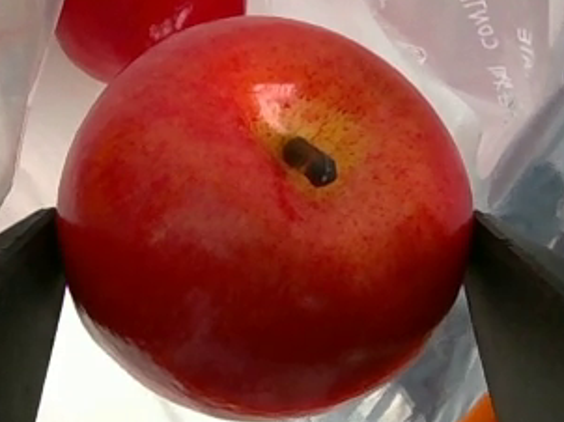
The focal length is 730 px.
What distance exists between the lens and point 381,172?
0.120 m

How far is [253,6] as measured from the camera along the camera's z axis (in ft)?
1.199

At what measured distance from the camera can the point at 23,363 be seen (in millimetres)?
123

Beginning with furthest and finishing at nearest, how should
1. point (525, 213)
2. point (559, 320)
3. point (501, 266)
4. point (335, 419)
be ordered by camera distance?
point (525, 213), point (335, 419), point (501, 266), point (559, 320)

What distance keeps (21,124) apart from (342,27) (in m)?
0.192

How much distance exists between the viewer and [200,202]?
0.374 feet

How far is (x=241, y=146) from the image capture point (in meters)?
0.116

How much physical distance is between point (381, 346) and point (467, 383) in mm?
379

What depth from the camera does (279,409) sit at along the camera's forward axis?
125 millimetres

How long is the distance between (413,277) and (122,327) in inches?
1.92

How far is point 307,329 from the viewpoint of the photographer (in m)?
0.116

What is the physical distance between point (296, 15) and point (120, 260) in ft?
0.949

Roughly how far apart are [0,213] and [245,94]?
0.212m

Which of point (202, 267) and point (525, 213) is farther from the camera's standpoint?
point (525, 213)

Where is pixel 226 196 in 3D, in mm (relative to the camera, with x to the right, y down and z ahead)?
(-9, -2, 114)

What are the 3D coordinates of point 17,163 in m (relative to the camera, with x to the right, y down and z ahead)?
(-0.108, -0.020, 0.295)

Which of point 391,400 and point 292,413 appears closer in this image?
point 292,413

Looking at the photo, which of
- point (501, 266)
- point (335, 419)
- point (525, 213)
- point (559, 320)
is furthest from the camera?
point (525, 213)

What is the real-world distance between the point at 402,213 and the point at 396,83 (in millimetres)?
26

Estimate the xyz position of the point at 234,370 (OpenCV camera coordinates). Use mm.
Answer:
(-8, 25, 119)

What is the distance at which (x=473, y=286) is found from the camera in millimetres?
142

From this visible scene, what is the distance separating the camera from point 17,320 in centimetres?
11.9

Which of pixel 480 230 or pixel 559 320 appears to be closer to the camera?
pixel 559 320
